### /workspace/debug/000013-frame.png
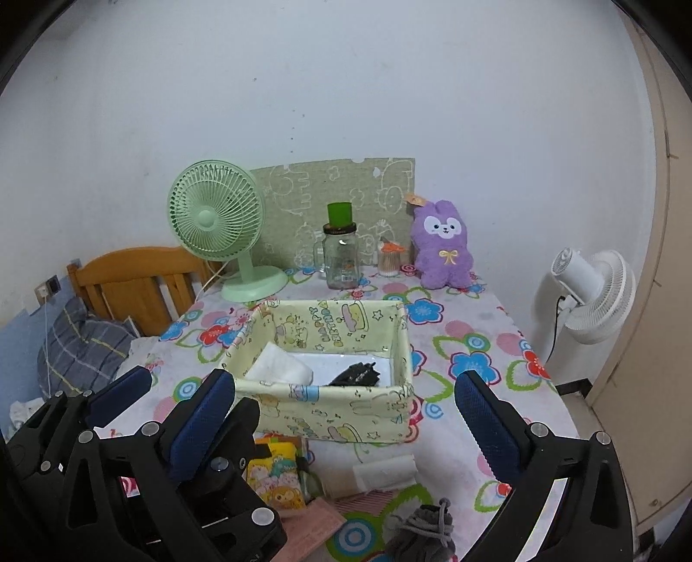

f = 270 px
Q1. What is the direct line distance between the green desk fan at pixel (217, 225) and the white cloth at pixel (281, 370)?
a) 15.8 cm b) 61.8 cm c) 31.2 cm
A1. c

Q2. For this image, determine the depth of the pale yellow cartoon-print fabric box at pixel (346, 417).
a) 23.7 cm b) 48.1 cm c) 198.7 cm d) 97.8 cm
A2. a

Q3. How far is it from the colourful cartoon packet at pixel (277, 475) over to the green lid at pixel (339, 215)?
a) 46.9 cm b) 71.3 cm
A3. a

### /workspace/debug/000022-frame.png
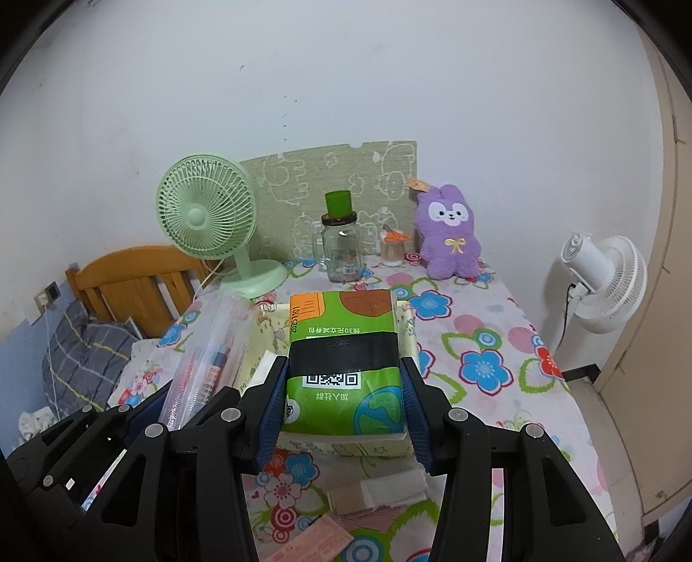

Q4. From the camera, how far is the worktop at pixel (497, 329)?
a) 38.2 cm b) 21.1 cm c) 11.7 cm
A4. a

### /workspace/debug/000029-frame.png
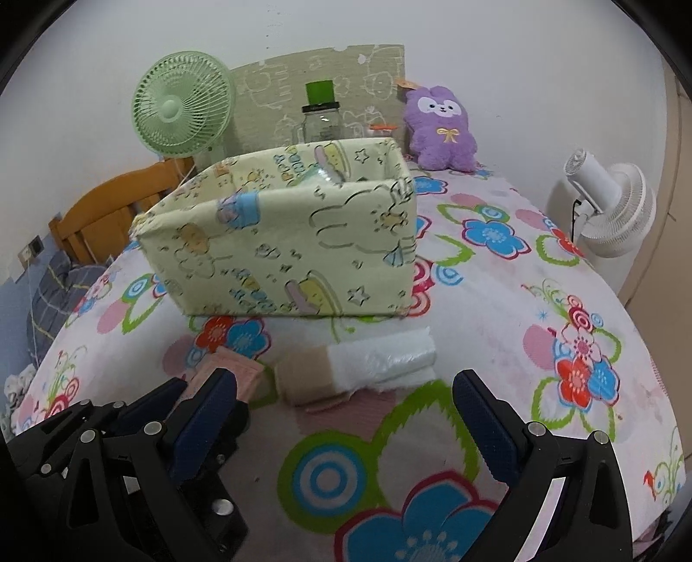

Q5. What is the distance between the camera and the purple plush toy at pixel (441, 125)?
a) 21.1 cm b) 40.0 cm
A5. b

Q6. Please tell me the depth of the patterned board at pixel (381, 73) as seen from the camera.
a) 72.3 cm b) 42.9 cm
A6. b

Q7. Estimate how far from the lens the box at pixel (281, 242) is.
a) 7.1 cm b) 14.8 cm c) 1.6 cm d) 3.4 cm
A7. b

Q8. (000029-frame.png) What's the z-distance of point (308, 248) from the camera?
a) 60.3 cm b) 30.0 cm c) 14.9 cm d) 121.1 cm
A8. c

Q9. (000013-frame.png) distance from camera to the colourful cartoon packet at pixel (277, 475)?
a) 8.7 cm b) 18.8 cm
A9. b

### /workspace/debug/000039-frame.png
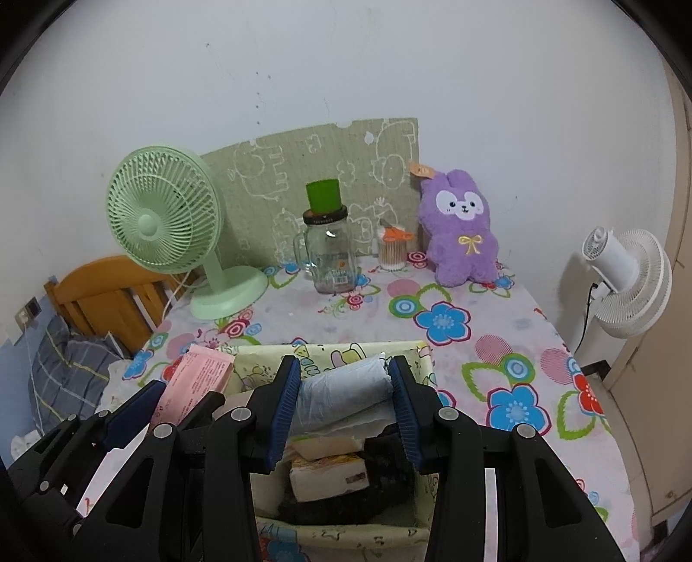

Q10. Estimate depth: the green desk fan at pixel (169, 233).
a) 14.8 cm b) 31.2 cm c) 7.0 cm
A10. b

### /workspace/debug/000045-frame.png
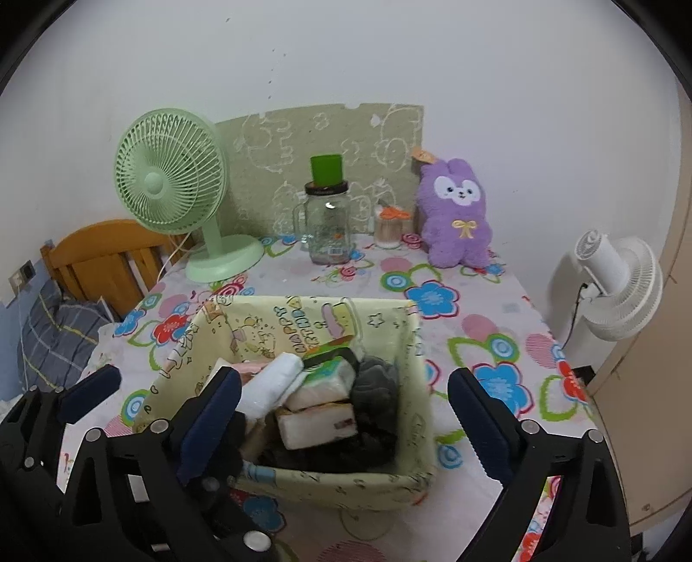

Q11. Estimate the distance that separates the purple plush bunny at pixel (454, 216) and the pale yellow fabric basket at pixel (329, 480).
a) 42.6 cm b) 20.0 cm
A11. a

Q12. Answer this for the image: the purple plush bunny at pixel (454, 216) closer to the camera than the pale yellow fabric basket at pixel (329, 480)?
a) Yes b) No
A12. b

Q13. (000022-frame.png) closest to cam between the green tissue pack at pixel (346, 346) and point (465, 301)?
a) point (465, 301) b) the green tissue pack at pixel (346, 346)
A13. b

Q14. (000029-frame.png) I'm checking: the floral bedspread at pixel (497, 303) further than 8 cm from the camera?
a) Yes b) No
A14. a

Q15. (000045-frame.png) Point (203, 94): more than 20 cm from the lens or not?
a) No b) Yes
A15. b

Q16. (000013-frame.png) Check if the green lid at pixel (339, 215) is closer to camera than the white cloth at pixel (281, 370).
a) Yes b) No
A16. b

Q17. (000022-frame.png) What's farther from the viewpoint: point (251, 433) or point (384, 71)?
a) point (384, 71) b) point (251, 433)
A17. a

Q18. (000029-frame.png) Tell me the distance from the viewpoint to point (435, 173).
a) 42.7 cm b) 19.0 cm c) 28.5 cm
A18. a

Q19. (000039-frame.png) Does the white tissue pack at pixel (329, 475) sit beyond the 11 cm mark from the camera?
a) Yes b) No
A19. a

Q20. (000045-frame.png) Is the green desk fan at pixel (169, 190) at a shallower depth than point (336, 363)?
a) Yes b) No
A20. b

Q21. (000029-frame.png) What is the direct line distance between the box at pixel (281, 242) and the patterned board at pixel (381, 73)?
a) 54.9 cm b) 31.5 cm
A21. a

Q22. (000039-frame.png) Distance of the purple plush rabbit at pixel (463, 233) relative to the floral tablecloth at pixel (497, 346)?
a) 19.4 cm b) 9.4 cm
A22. a

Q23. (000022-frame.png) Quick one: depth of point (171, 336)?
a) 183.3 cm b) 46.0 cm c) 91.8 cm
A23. b

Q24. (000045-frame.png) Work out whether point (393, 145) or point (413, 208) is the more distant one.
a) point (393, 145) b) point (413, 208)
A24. b

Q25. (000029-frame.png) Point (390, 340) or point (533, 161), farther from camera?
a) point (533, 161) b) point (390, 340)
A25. a

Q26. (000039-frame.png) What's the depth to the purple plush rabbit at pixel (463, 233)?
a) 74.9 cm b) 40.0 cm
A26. b

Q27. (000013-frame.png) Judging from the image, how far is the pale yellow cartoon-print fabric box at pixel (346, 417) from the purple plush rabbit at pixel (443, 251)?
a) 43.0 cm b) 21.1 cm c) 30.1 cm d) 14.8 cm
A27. a

